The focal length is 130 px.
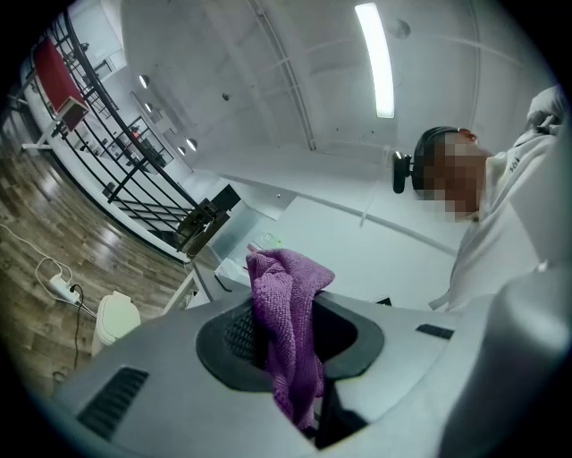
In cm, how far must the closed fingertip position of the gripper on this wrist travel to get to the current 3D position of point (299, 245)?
142.6

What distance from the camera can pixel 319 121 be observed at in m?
2.075

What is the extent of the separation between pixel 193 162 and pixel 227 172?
364.3 cm

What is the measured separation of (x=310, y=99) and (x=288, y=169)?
4.319ft

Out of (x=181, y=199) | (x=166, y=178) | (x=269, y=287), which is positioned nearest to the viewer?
(x=269, y=287)

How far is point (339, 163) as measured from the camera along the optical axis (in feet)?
6.982

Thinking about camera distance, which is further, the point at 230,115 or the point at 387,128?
the point at 230,115

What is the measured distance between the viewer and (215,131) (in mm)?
3893

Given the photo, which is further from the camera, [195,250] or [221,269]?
[195,250]

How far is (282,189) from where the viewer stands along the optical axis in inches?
88.15

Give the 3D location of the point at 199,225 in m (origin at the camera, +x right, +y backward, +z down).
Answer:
(-1.591, -2.252, 0.032)

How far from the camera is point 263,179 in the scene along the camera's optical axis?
2.601 m

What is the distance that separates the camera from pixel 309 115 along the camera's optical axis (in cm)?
205.2

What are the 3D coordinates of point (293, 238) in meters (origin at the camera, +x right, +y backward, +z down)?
(0.087, -1.600, 0.169)

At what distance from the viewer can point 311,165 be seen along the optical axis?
232.7 centimetres

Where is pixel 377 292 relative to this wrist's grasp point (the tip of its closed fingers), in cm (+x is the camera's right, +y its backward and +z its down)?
(79.4, -87.7, 55.3)

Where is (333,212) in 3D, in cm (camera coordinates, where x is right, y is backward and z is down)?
(59.5, -164.3, -14.7)

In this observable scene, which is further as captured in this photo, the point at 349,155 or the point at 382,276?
the point at 349,155

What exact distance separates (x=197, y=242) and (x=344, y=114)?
11.204ft

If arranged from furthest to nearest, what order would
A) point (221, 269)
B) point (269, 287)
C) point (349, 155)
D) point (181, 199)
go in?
point (181, 199) → point (349, 155) → point (221, 269) → point (269, 287)

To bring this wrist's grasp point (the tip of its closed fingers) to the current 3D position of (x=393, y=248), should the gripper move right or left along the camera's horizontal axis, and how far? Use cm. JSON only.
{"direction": "right", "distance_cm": 106.8}

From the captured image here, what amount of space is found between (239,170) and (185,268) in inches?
101.33

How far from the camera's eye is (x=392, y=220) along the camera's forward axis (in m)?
1.268

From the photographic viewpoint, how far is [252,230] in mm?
4723

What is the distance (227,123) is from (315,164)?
10.843 ft

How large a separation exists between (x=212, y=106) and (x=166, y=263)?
4389 mm

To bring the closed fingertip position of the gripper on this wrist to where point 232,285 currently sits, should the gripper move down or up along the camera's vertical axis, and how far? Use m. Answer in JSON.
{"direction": "down", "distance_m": 0.439}
